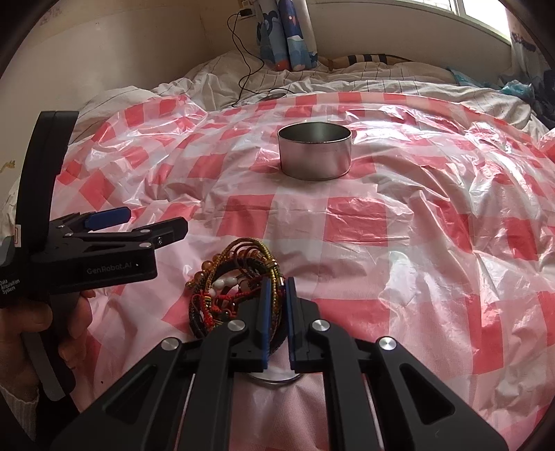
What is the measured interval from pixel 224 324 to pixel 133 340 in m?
0.119

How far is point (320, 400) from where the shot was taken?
0.296ft

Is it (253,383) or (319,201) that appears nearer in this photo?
(253,383)

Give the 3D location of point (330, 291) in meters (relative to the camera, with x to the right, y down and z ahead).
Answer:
(0.038, 0.043, 0.148)

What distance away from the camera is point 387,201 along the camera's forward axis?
0.192 m

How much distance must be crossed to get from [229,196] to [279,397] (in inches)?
8.49

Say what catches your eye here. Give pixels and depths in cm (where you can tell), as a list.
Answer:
- gold braided bracelet (275, 295)
- silver bangle (273, 380)
- black cable (242, 80)
- round metal tin (315, 150): 23.1 cm
- red-and-white checked plastic sheet (416, 243): 15.3 cm

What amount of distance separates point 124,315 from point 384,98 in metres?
0.605

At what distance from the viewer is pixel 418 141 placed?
0.283 meters

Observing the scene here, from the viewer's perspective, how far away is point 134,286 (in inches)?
6.50

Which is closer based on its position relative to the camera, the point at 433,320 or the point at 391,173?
the point at 433,320

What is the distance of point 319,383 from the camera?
100mm

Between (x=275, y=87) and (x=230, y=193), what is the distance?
2.160ft

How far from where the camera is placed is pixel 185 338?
13.5cm

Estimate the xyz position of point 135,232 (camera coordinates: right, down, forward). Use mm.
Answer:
(-91, 0, 114)

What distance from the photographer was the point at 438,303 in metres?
0.107

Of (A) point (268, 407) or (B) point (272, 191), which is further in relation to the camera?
(B) point (272, 191)

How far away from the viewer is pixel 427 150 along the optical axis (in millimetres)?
246
